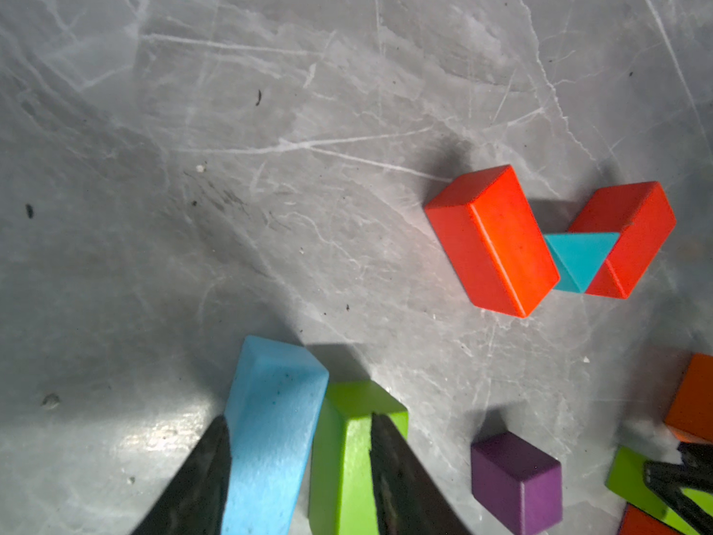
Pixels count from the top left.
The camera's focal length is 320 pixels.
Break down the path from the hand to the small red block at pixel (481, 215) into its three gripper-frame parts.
72 millimetres to the right, then 38 millimetres up, then 65 millimetres forward
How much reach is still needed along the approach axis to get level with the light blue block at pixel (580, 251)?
76 millimetres
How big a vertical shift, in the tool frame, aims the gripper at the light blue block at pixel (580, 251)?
16 millimetres up
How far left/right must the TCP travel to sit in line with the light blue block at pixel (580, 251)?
130 millimetres to the right
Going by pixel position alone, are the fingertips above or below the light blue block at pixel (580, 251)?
below
